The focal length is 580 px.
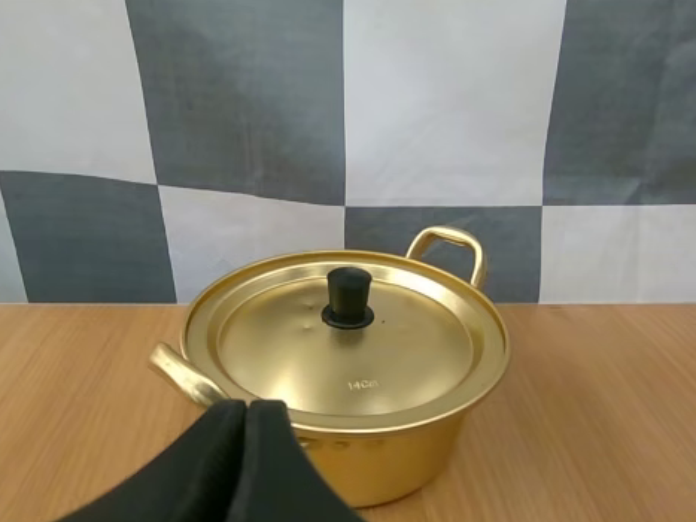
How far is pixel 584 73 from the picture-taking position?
0.439 metres

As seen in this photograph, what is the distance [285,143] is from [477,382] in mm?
249

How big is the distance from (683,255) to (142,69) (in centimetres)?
44.9

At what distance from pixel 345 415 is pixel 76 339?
255 mm

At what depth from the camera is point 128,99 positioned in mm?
440

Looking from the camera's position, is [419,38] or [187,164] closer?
[419,38]

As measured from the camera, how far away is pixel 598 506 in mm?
292

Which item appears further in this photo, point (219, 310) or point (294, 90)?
point (294, 90)

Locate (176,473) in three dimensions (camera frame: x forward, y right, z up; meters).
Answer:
(0.082, -0.025, -0.031)

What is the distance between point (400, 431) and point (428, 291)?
4.93 inches

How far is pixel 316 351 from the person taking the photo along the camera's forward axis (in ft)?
0.919

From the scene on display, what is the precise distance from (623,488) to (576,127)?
26.6 cm

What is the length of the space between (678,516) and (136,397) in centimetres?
30.5

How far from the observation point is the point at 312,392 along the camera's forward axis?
25.7 cm

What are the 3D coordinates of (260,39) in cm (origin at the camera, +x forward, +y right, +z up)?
(42.0, -6.4, 16.0)

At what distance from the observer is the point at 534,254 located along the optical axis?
1.544 ft

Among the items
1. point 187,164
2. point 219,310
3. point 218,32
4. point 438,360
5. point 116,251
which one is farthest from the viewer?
point 116,251

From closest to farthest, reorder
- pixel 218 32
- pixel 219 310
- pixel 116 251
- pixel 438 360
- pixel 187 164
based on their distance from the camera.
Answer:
1. pixel 438 360
2. pixel 219 310
3. pixel 218 32
4. pixel 187 164
5. pixel 116 251

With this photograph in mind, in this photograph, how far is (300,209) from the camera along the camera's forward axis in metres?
0.452

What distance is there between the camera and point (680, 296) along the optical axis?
484 millimetres

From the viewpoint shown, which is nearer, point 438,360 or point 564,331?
point 438,360

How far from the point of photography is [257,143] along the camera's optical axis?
0.442 metres

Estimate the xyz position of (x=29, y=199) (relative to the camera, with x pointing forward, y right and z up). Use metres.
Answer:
(0.497, -0.283, 0.055)
